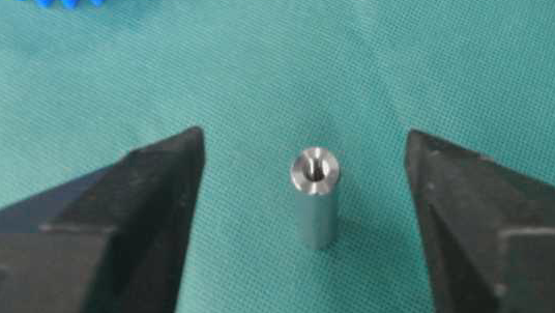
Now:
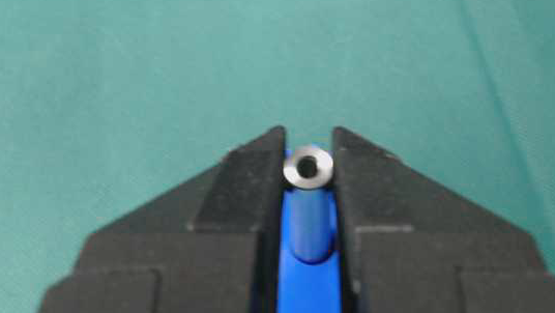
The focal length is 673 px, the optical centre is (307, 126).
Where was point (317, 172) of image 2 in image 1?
moved
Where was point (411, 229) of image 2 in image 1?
on the gripper
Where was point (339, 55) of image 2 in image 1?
out of view
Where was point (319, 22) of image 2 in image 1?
out of view
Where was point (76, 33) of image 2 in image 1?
out of view
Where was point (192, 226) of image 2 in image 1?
on the gripper
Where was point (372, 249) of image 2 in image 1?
on the gripper
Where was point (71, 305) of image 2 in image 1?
on the gripper
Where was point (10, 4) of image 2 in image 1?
out of view
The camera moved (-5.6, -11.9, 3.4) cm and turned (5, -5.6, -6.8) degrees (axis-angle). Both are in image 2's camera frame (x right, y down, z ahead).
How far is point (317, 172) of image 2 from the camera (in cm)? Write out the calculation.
In image 1: it moved, so can't triangulate
Depth ≈ 14.1 cm
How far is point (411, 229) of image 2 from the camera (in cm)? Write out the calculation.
In image 1: it moves with the camera, so can't triangulate
Depth ≈ 9.8 cm
